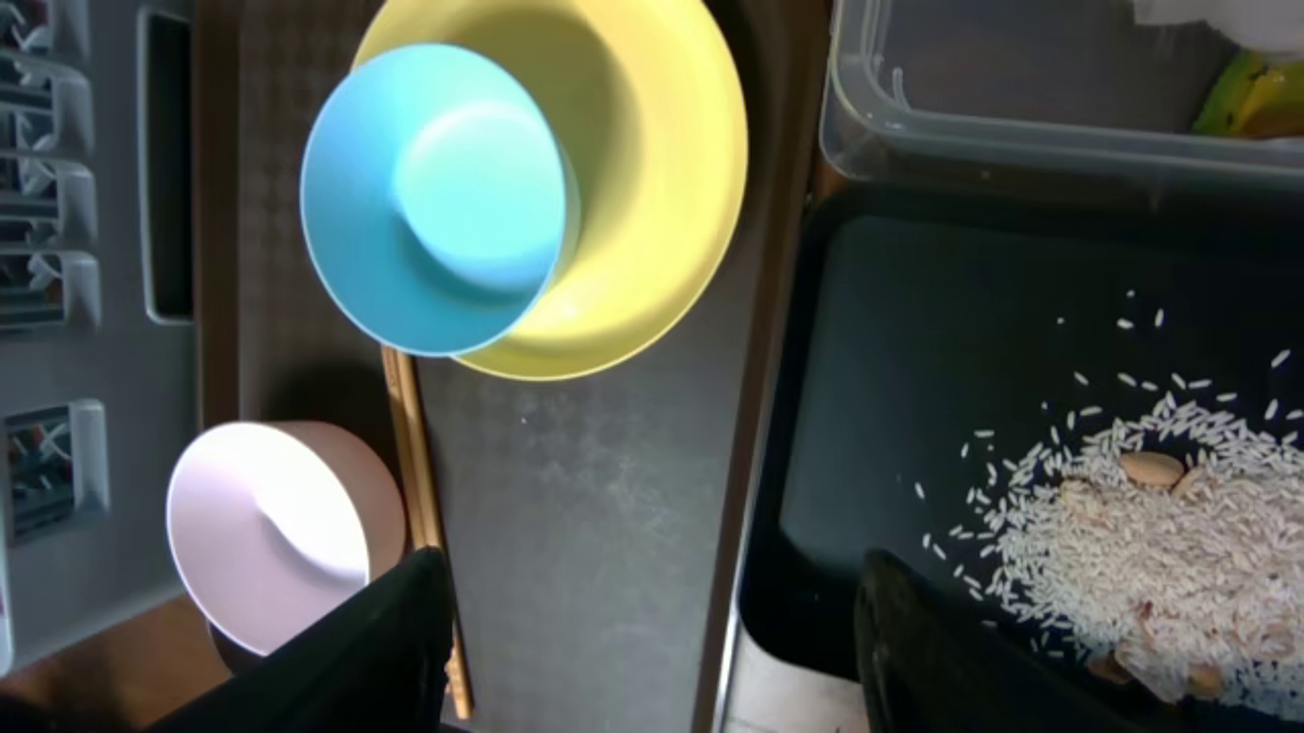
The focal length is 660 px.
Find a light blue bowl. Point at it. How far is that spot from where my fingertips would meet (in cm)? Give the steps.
Where the fingertips would meet: pixel (644, 606), depth ≈ 9.5 cm
Light blue bowl: pixel (432, 184), depth ≈ 30.6 cm
Forward = object depth - fingertip depth = 30.6 - 9.5 = 21.1 cm
Right of the fingertips ≈ -9.9 cm
Down from the fingertips ≈ -11.8 cm
Distance = √(forward² + right² + down²) = √(21.1² + (-9.9)² + (-11.8)²) = 26.1 cm
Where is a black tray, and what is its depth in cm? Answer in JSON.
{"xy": [940, 284], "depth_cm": 25.8}
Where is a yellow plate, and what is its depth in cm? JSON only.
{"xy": [622, 62], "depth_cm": 27.4}
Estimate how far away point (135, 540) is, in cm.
34.3
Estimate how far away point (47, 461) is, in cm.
30.4
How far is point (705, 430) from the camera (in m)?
0.293
